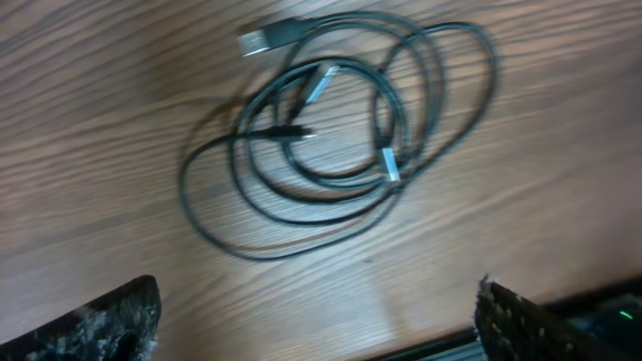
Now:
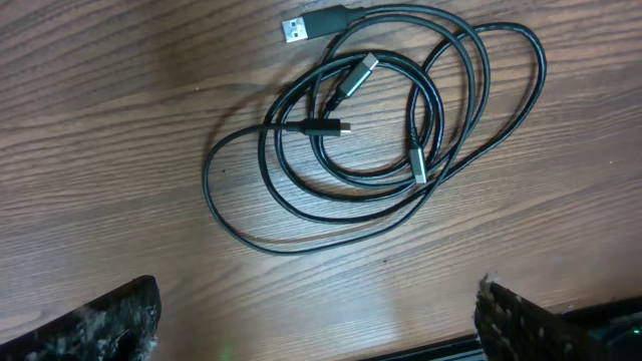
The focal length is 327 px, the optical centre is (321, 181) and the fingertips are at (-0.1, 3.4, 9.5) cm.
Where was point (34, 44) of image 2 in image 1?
[6, 73]
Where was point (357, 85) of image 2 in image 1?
[316, 91]
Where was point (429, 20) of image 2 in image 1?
[381, 25]
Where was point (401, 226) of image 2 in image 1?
[380, 225]
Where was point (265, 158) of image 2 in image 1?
[236, 168]
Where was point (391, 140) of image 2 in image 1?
[359, 142]
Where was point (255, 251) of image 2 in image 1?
[238, 259]
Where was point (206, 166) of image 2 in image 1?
[180, 180]
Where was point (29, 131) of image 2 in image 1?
[7, 157]
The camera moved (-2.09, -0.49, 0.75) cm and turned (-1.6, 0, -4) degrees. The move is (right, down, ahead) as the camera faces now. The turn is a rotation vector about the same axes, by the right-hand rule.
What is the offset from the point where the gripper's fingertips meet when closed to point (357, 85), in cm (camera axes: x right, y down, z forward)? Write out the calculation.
Same point in image 1: (316, 91)
Lens distortion: small
Corrected for the turn = (316, 91) rotated by (1.6, 0, 4) degrees = (323, 81)
Shift in x = 323 - 357 = -34 px
Pixels from centre = 323 - 321 = 2 px
Depth = (focal length × move right - pixels from centre × move ahead) / shift = (327 × (-2.09) - 2 × 0.75) / (-34) = (-683.43 - 1.5) / (-34) = -684.93 / (-34) = 20.1 cm
Right of the camera = (x - centre x) × depth / focal length = (357 - 321) × 20.1 / 327 = 2.2 cm
Down from the camera = (y - centre y) × depth / focal length = (85 - 181) × 20.1 / 327 = -5.9 cm
Offset = (right, down, depth) - fingertips = (2.2, -5.9, 20.1) - (-0.1, 3.4, 9.5) = (2.3, -9.3, 10.6) cm
If I closed now, would that point be between the fingertips? no
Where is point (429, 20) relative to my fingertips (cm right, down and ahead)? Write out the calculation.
Same point in image 1: (381, 25)
Lens distortion: small
Corrected for the turn = (381, 25) rotated by (1.6, 0, 4) degrees = (393, 18)
Shift in x = 393 - 429 = -36 px
Pixels from centre = 393 - 321 = 72 px
Depth = (focal length × move right - pixels from centre × move ahead) / shift = (327 × (-2.09) - 72 × 0.75) / (-36) = (-683.43 - 54) / (-36) = -737.43 / (-36) = 20.5 cm
Right of the camera = (x - centre x) × depth / focal length = (429 - 321) × 20.5 / 327 = 6.8 cm
Down from the camera = (y - centre y) × depth / focal length = (20 - 181) × 20.5 / 327 = -10.1 cm
Offset = (right, down, depth) - fingertips = (6.8, -10.1, 20.5) - (-0.1, 3.4, 9.5) = (6.9, -13.5, 11.0) cm
If I closed now, would that point be between the fingertips? no
